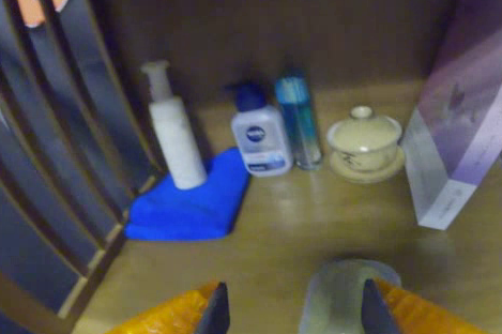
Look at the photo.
grip width for the lidded ceramic cup: 77mm
viewer distance to the lidded ceramic cup: 366mm
